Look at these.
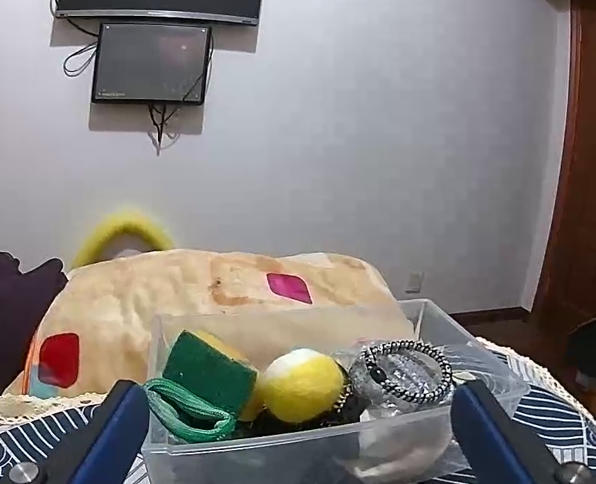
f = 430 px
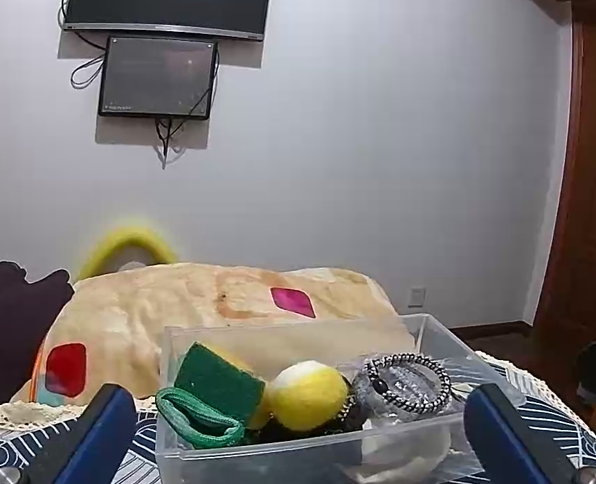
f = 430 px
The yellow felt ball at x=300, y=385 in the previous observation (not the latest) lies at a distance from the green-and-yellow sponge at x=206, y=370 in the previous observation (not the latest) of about 0.2 feet.
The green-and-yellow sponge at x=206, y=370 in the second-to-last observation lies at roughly 0.8 feet from the camera.
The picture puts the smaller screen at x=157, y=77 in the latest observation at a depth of 4.4 feet.
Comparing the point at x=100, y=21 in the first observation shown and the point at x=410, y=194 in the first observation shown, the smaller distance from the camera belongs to the point at x=100, y=21 in the first observation shown.
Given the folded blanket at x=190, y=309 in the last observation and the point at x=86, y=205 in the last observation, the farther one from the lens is the point at x=86, y=205 in the last observation.
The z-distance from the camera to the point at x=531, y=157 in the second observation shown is 6.8 feet.
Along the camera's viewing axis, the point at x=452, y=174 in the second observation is 6.3 feet out.
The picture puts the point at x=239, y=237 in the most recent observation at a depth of 5.4 feet.
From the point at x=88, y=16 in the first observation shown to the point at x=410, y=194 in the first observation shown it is 5.0 feet.
